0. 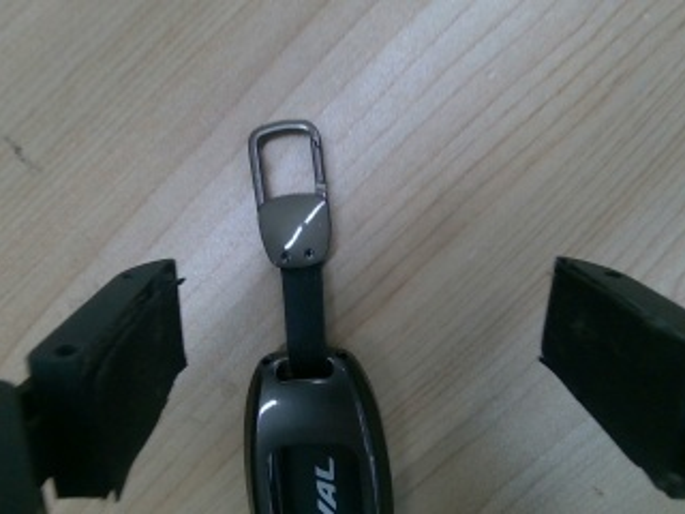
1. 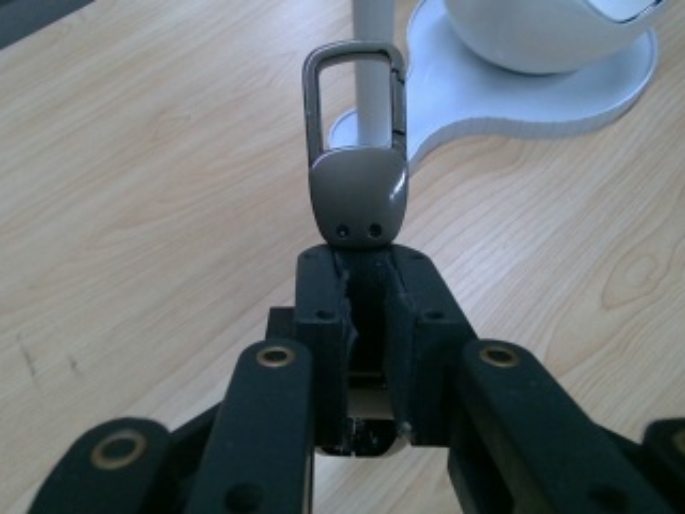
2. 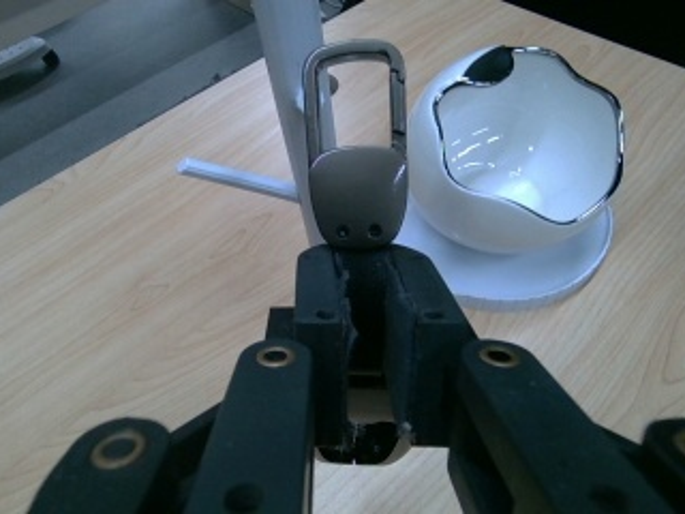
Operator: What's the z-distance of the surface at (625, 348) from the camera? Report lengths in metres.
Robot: Depth: 0.30 m.
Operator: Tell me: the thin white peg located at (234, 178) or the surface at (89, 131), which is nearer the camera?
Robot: The thin white peg located at (234, 178), I think.
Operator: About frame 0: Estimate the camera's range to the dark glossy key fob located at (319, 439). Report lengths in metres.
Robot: 0.13 m, roughly.
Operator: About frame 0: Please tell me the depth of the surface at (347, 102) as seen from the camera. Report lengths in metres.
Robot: I'd estimate 0.14 m.
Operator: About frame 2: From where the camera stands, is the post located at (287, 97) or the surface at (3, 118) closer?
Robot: The post located at (287, 97) is nearer.
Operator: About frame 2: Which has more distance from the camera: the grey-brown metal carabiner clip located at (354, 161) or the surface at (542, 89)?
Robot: The surface at (542, 89) is deeper.
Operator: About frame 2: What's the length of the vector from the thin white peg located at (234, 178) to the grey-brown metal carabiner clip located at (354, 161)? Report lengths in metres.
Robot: I'd say 0.09 m.
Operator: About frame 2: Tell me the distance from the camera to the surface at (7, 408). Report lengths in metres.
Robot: It's 0.29 m away.
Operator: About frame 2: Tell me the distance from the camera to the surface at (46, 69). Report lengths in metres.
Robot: It's about 1.61 m away.
